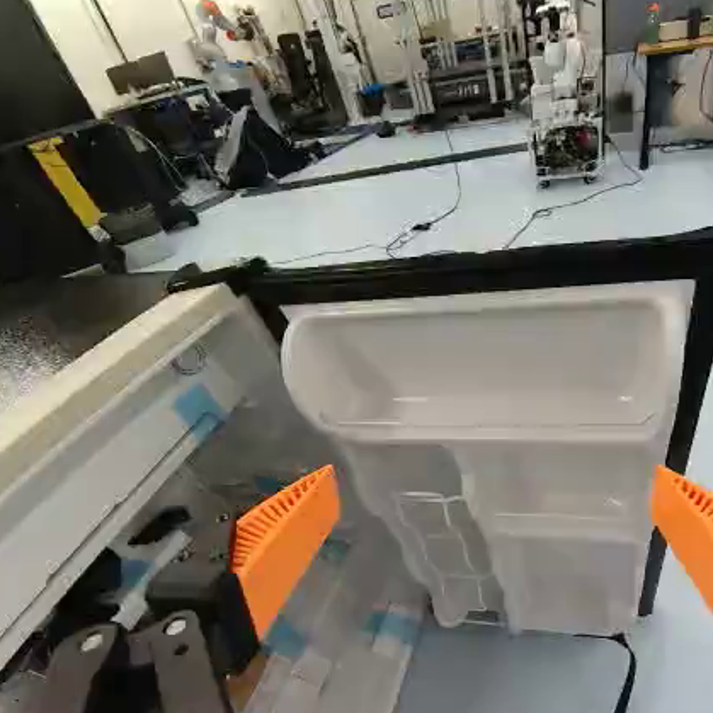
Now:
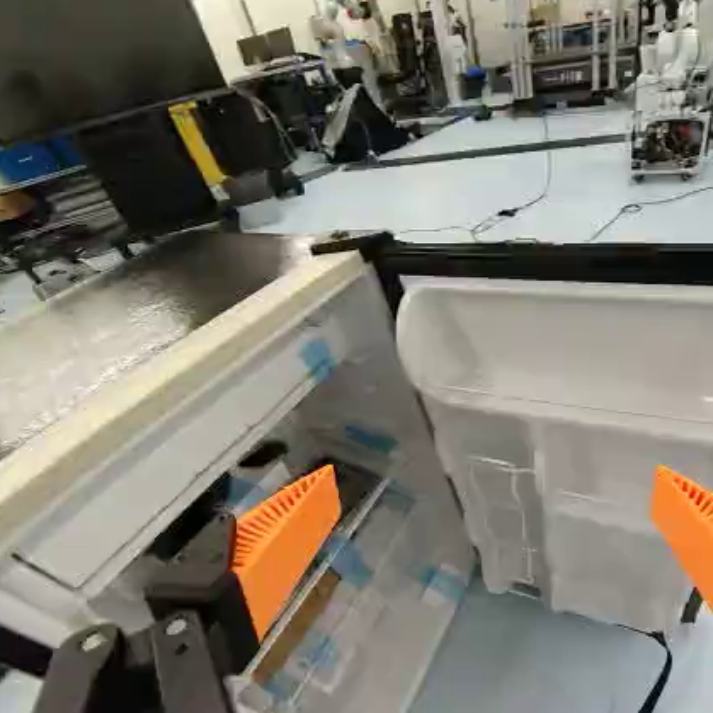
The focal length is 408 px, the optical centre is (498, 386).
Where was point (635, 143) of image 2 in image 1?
[537, 151]
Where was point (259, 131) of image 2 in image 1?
[140, 162]
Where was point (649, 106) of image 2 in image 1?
[545, 114]
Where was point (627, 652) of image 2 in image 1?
[591, 660]
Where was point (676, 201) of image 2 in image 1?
[582, 203]
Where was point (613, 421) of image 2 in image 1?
[534, 434]
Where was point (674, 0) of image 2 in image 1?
[555, 12]
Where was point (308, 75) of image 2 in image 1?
[192, 100]
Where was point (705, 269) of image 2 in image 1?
[599, 268]
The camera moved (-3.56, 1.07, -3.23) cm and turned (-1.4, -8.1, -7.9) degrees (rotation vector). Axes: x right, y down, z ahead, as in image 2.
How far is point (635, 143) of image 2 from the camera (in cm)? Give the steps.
Same point in image 1: (537, 151)
Lens distortion: small
Without the rotation = (537, 151) rotated by (1.4, 8.1, 7.9) degrees = (632, 142)
Parallax in x = 632 - 635 = -3 px, too small to triangulate
Depth by eye ~ 293.6 cm
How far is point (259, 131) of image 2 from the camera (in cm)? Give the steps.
Same point in image 1: (140, 162)
Lens distortion: too large to triangulate
Depth by eye ~ 363.5 cm
